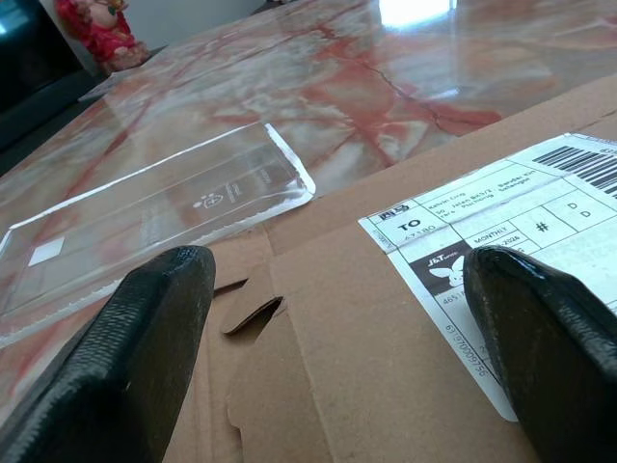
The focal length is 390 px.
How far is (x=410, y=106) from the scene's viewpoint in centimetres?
25.2

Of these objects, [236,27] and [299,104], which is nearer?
[299,104]

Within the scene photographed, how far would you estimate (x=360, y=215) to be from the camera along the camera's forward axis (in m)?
0.173

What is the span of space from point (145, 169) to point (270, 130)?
0.331 ft

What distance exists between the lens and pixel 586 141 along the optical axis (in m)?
0.158

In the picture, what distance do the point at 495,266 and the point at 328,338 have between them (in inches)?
2.13

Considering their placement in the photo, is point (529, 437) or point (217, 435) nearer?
point (529, 437)

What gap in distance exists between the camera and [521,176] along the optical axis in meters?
0.152

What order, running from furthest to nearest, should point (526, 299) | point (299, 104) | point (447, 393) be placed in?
point (299, 104) > point (447, 393) > point (526, 299)

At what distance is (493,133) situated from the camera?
0.192 m

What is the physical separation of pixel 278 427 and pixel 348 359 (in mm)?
25

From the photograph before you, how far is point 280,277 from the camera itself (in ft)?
0.496

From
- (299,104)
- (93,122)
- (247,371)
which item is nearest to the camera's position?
(247,371)

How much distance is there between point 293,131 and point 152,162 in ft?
0.385

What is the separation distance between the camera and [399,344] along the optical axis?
0.355 ft

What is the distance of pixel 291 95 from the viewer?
337 millimetres

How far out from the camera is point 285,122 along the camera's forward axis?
11.42 inches

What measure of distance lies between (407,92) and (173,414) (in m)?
0.254

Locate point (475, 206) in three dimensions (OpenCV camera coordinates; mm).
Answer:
(62, -10, 146)

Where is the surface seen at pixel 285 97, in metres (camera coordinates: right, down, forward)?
(-0.020, -0.116, 0.337)

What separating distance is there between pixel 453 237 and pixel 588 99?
0.121 metres

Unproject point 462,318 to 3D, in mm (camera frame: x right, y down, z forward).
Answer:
(42, 23, 108)

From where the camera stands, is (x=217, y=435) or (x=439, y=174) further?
(x=439, y=174)
